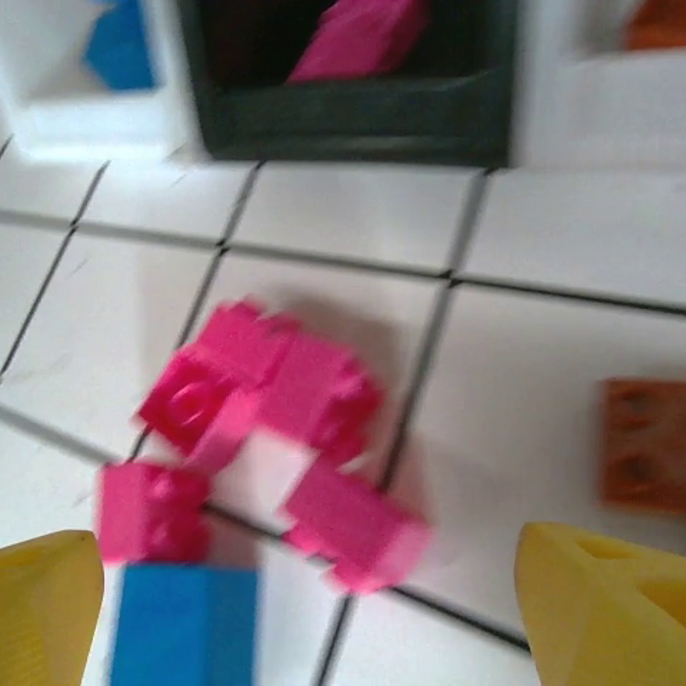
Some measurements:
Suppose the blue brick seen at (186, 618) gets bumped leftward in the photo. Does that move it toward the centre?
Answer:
no
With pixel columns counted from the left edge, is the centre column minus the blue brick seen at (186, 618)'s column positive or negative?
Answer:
positive
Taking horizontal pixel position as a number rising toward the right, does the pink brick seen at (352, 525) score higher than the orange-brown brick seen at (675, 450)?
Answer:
no
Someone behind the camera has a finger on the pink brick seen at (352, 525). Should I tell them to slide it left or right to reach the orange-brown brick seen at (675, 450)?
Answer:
right
